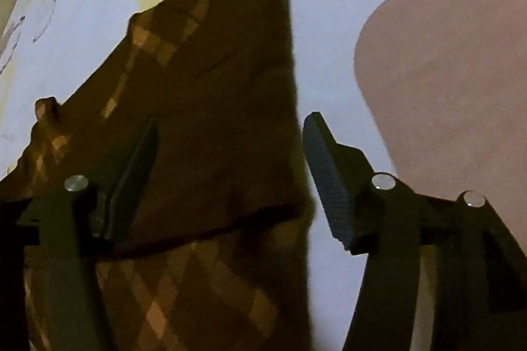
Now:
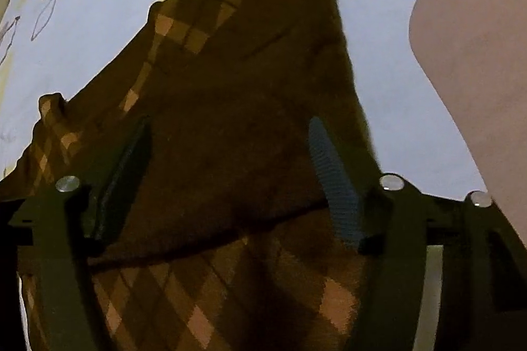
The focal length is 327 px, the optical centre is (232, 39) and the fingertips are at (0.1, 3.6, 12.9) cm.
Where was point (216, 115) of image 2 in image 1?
[174, 128]
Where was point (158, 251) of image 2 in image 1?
[125, 250]
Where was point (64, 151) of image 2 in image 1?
[55, 153]
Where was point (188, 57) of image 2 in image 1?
[157, 69]
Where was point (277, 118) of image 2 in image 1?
[217, 138]
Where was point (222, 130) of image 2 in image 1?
[177, 143]
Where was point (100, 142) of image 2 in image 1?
[83, 146]
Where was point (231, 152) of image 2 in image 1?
[182, 165]
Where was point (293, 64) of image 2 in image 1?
[238, 85]
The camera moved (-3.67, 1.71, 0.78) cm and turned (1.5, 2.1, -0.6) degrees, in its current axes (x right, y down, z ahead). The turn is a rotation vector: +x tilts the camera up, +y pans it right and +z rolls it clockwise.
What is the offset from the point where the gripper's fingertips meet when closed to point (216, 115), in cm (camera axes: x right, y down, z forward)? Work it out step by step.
Match in image 1: (174, 128)
Lens distortion: small
Corrected for the turn = (174, 128) rotated by (-1.5, -2.1, 0.6) degrees = (160, 137)
Disparity in x = 160 - 216 = -56 px
Pixels from centre = 160 - 232 = -72 px
Depth = (focal length * move right - pixels from centre * move ahead) / disparity = (327 * (-3.67) - (-72) * 0.78) / (-56) = (-1200.09 - (-56.16)) / (-56) = -1143.93 / (-56) = 20.4 cm
Right of the camera = (x - centre x) * depth / focal length = (216 - 232) * 20.4 / 327 = -1.0 cm
Down from the camera = (y - centre y) * depth / focal length = (115 - 39) * 20.4 / 327 = 4.7 cm
Offset = (right, down, depth) - fingertips = (-1.0, 4.7, 20.4) - (0.1, 3.6, 12.9) = (-1.1, 1.1, 7.5) cm
Between the fingers? no
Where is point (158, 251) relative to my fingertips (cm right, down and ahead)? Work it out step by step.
Match in image 1: (125, 250)
Lens distortion: too large to triangulate
Depth by eye ≈ 16.9 cm
Right of the camera ≈ -4.6 cm
Down from the camera ≈ 13.3 cm
Offset = (right, down, depth) - fingertips = (-4.6, 13.3, 16.9) - (0.1, 3.6, 12.9) = (-4.7, 9.7, 4.0) cm
Between the fingers? no
